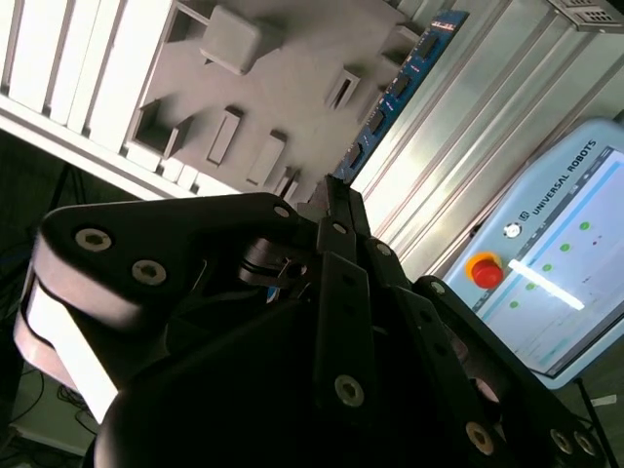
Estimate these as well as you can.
Operator: Seen from the camera, which is farther off, the spot at [66, 423] or the spot at [375, 278]?
Robot: The spot at [66, 423].
Operator: I'd like to know which is nearer the camera: the spot at [326, 161] or the spot at [88, 429].
Robot: The spot at [326, 161].
Operator: Compare the spot at [147, 106] with the spot at [288, 255]: which one is closer to the camera?
Robot: The spot at [288, 255].
